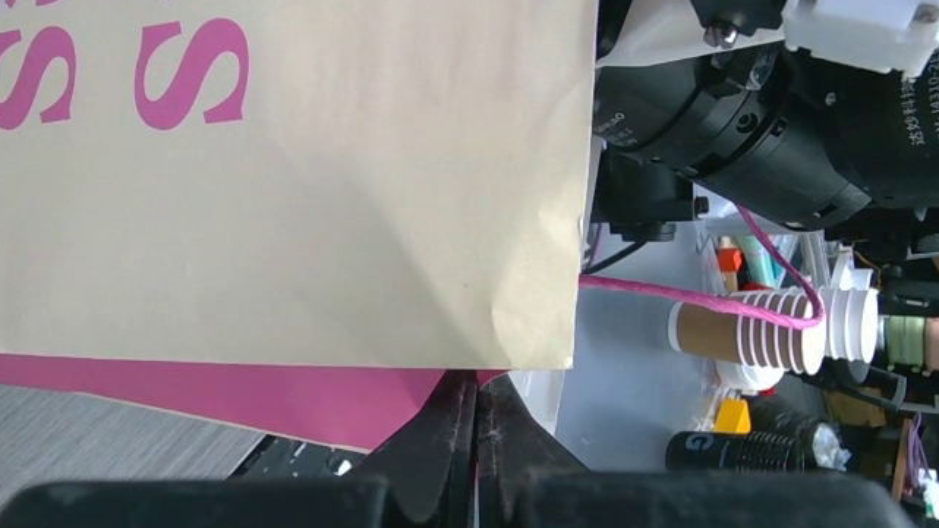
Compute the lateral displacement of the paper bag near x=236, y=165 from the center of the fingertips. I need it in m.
left: 0.047

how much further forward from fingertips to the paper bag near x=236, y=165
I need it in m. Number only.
0.019

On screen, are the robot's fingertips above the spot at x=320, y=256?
no

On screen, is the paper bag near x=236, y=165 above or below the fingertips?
above

